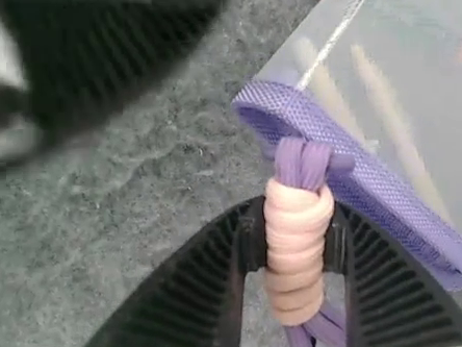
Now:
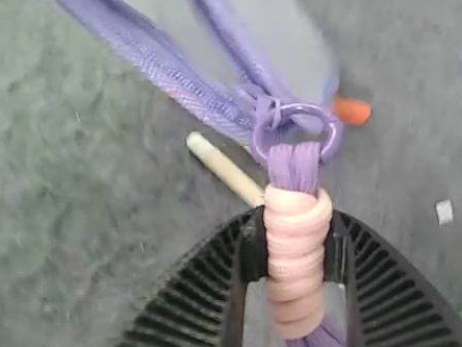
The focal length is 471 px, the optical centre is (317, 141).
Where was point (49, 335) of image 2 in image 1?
[72, 219]
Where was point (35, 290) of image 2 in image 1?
[66, 165]
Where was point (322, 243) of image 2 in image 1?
moved
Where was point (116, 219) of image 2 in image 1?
[178, 109]
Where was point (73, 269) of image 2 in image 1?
[115, 153]
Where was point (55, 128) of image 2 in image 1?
out of view
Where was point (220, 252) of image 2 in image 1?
on the gripper
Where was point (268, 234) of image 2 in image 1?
moved
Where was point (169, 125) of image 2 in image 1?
[269, 12]
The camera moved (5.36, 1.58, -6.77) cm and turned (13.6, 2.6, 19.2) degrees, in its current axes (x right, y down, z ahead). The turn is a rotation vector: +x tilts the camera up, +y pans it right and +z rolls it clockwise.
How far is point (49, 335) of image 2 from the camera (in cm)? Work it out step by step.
In image 1: (72, 219)
Lens distortion: small
Corrected for the turn = (72, 219) rotated by (-13.6, -2.6, -19.2) degrees = (84, 435)
Parallax in y = 435 − 335 = 100 px
Pixels from centre = 435 − 141 = 294 px
Depth = (focal length × move down − pixels from centre × move ahead) ÷ parallax = (471 × 1.58 − 294 × (-6.77)) ÷ 100 = (744.18 − (-1990.38)) ÷ 100 = 2734.56 ÷ 100 = 27.3 cm
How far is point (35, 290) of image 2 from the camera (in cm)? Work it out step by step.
In image 1: (66, 165)
Lens distortion: small
Corrected for the turn = (66, 165) rotated by (-13.6, -2.6, -19.2) degrees = (64, 375)
Parallax in y = 375 − 290 = 85 px
Pixels from centre = 375 − 141 = 234 px
Depth = (focal length × move down − pixels from centre × move ahead) ÷ parallax = (471 × 1.58 − 234 × (-6.77)) ÷ 85 = (744.18 − (-1584.18)) ÷ 85 = 2328.36 ÷ 85 = 27.4 cm
